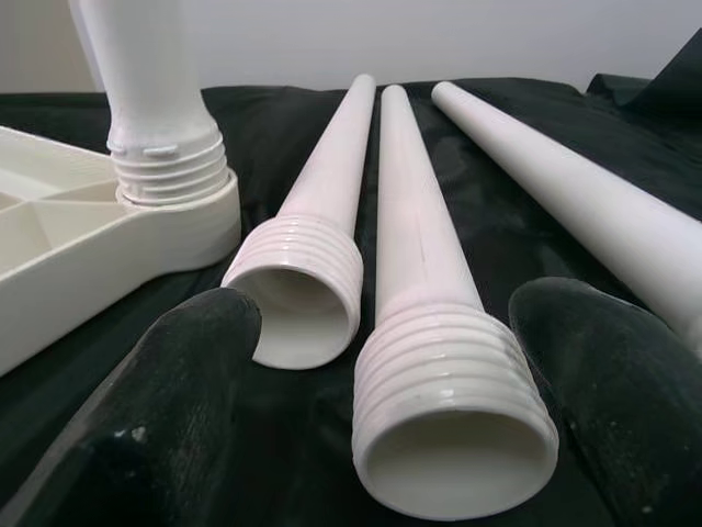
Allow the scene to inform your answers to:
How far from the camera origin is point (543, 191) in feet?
0.709

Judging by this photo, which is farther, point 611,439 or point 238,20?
point 238,20

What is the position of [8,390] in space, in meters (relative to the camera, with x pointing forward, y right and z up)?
(0.144, -0.112, -0.044)

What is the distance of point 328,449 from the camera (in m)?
0.122

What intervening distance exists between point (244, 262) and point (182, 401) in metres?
0.079

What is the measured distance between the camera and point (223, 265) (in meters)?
0.212

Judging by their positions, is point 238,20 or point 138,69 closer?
point 138,69

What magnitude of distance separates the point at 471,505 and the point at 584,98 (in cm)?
46.6

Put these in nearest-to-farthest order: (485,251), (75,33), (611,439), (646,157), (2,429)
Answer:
(611,439) → (2,429) → (485,251) → (646,157) → (75,33)

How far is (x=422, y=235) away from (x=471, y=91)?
35.2 centimetres

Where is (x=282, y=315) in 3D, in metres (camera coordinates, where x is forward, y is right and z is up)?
(0.167, -0.025, -0.022)

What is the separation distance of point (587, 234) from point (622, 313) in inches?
4.86

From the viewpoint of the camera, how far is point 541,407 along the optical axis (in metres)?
0.092

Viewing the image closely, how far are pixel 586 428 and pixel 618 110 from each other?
1.459 feet

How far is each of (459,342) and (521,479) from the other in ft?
0.113

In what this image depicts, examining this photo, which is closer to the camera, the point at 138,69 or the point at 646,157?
the point at 138,69

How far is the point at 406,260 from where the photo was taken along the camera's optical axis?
0.471 feet

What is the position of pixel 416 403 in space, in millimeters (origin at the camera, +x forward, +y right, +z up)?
(90, 14, -30)

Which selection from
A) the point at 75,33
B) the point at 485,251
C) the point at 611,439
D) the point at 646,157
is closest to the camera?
the point at 611,439

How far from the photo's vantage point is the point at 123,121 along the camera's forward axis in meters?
0.175

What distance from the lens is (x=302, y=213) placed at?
160mm

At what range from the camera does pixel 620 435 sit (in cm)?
6.3

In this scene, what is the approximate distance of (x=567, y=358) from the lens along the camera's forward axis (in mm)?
77
